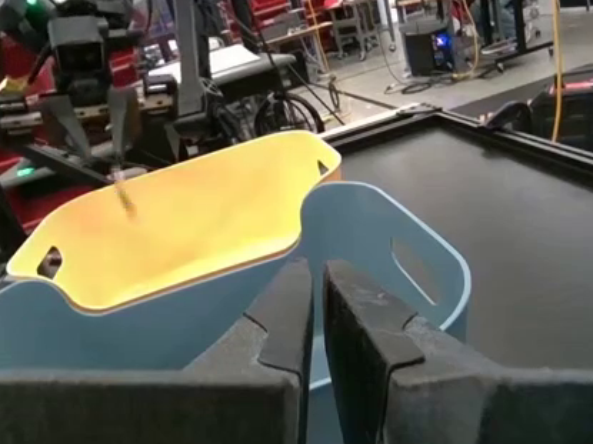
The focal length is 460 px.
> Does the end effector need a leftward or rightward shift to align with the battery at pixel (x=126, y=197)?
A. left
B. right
A.
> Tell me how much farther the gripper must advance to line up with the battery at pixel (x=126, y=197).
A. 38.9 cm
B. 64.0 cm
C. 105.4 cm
A.
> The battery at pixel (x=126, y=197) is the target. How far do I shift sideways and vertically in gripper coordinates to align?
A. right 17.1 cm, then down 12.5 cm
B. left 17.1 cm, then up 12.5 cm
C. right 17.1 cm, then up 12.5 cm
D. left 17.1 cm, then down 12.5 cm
D.
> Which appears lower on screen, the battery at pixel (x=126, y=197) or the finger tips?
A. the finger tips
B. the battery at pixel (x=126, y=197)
A.
